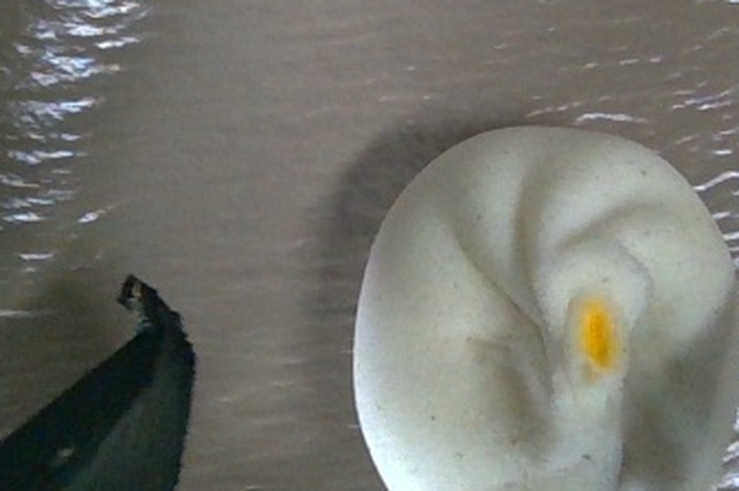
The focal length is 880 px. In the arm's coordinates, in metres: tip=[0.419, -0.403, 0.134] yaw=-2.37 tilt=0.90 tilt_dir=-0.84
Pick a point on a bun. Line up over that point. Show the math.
Bun: pixel (549, 358)
Going straight down, the gripper lands at: (524, 346)
Error right in the image: about 0.001 m
Error up in the image: about -0.003 m
Image right, in the arm's axes = (cos(yaw), sin(yaw)) = (cos(-2.37), sin(-2.37)) = (-0.717, -0.697)
Image up, in the arm's axes = (-sin(yaw), cos(yaw)) = (0.697, -0.717)
Move = error right * image right + error up * image up = 0.001 * (-0.717, -0.697) + (-0.003) * (0.697, -0.717) = (-0.003, 0.001) m
Goal = tip + move = (0.419, -0.403) + (-0.003, 0.001) = (0.416, -0.402) m
Distance to move = sqrt((-0.003)^2 + 0.001^2) = 0.003 m
Lined up before moving (within 0.02 m)? 0.003 < 0.02, so yes
